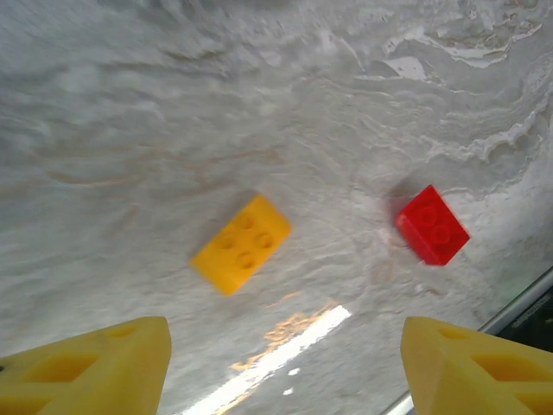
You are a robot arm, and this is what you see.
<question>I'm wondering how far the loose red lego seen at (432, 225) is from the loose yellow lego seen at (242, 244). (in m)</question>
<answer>0.129</answer>
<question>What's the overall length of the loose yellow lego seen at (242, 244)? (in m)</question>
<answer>0.059</answer>
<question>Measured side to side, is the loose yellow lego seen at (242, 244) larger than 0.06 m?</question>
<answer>no</answer>
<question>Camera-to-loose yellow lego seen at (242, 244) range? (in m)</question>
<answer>0.201</answer>
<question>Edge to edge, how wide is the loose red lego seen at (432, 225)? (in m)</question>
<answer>0.036</answer>
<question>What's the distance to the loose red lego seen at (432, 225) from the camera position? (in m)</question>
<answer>0.228</answer>
